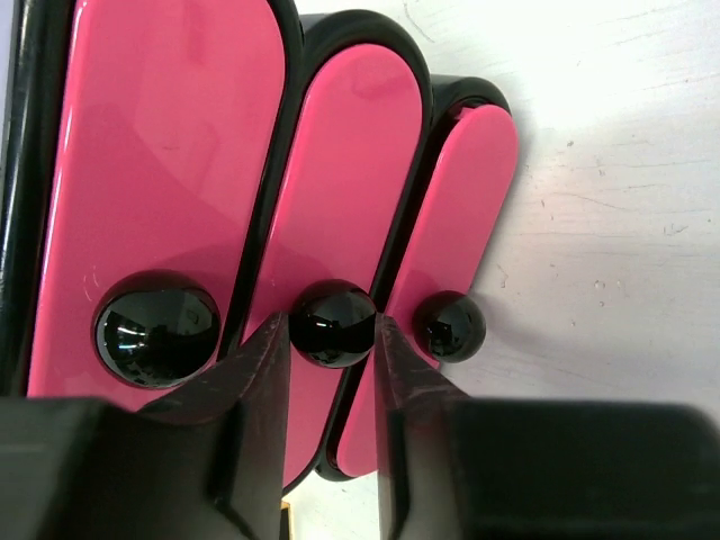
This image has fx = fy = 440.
What is the true 3D distance from the point at 573,383 to the point at 667,329? I need it in centimeters.
Answer:
4.1 cm.
How far is it from the point at 536,62 over to the point at 563,243? I need it in centimeters.
Answer:
8.5 cm.
Give me the range from the camera to the point at 536,62. I need it in centimeters.
Answer:
20.0 cm.
